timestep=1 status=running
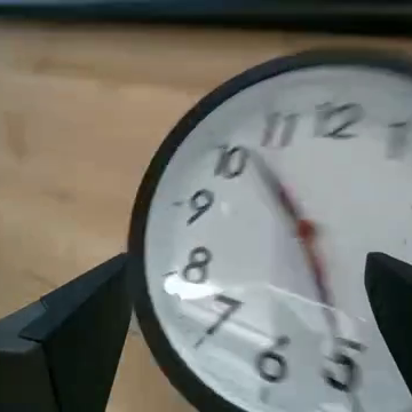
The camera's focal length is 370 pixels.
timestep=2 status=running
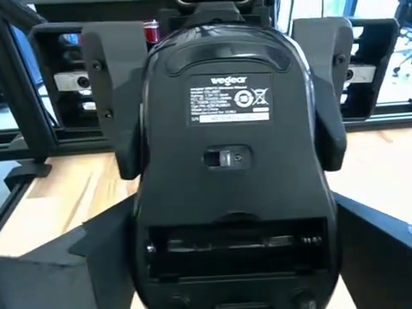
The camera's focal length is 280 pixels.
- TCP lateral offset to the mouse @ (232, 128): left: 5 millimeters
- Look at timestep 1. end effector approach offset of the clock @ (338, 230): 84 millimeters
